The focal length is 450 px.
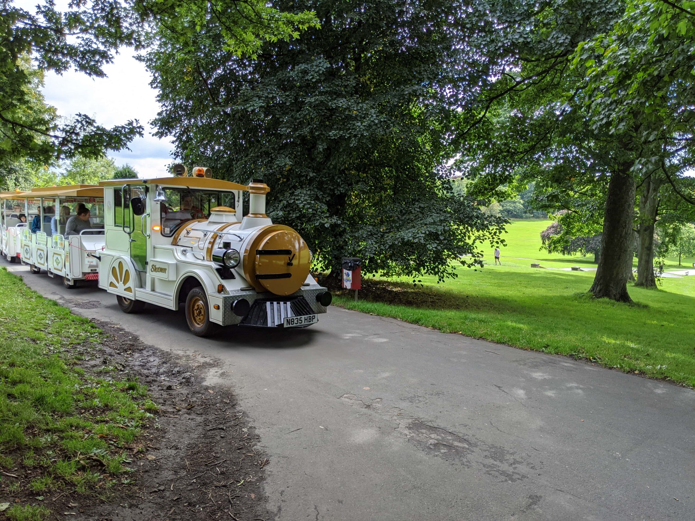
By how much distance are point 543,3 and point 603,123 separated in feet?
19.0

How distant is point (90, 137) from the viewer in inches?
215

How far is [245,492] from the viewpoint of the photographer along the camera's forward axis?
330cm

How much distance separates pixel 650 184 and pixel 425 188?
42.8ft

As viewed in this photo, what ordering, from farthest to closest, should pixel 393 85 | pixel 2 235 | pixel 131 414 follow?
pixel 2 235
pixel 393 85
pixel 131 414

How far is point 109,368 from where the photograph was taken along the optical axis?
5.56 meters

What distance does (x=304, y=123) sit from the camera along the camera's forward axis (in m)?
12.0

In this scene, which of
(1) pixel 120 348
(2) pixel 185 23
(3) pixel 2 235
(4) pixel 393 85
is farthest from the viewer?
(3) pixel 2 235

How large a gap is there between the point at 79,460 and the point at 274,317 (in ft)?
12.8

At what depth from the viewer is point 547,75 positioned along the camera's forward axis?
1395 centimetres

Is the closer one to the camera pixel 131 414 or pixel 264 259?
pixel 131 414

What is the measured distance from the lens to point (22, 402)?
13.3 feet

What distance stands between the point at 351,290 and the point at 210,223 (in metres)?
6.61

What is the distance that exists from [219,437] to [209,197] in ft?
19.2

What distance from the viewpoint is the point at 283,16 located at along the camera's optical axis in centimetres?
740

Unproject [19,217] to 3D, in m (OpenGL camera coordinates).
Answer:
(-12.52, 1.63, -16.98)

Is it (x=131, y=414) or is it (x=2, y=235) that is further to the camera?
(x=2, y=235)

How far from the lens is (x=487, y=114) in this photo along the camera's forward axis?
16.1 m

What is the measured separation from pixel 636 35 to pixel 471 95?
603 centimetres

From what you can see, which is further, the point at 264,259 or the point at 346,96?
the point at 346,96

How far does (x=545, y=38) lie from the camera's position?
35.8 feet

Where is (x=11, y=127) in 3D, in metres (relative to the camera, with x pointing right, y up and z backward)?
(-3.87, 1.53, -5.12)

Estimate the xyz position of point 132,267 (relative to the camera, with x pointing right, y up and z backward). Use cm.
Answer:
(-424, -15, -877)
